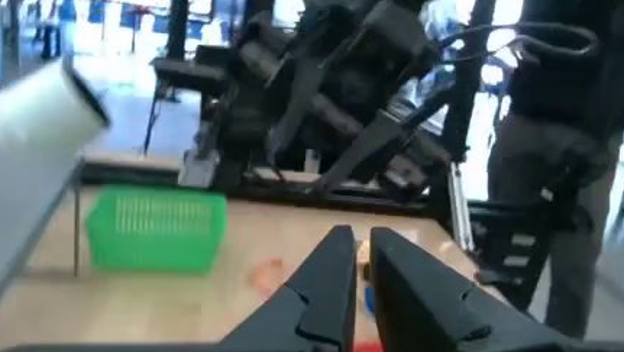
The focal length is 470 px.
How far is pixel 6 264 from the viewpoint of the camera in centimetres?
28.0

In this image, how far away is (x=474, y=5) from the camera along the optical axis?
0.70 metres

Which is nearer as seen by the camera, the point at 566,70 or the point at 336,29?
the point at 336,29

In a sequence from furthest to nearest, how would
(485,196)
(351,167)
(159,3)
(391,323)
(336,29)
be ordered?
1. (159,3)
2. (485,196)
3. (336,29)
4. (351,167)
5. (391,323)

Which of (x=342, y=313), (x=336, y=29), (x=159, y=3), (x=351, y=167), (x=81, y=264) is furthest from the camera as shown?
(x=159, y=3)

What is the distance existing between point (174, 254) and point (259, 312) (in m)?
0.49

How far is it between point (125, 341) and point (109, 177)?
0.37 m

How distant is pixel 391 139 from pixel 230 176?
1.590ft

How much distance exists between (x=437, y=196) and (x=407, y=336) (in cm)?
76.2

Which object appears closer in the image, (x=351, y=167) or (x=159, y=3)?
(x=351, y=167)

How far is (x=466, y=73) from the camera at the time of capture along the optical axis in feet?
2.41

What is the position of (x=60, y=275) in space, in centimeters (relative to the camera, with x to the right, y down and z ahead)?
(-26.8, 10.6, 50.6)

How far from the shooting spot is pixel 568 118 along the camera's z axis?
0.85m

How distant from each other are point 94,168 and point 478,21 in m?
0.65

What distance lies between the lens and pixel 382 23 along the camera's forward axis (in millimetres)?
321

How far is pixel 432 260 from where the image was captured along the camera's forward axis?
0.09m

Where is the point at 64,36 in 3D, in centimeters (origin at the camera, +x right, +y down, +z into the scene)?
(-232.6, -130.8, 438.0)

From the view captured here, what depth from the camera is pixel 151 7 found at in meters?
4.20

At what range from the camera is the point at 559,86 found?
0.84 m

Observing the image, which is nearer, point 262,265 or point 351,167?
point 351,167

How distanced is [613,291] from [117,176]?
236.1 centimetres

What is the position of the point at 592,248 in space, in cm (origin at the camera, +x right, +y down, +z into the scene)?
(53.1, 13.7, 87.4)

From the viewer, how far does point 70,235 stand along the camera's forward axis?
23.09 inches
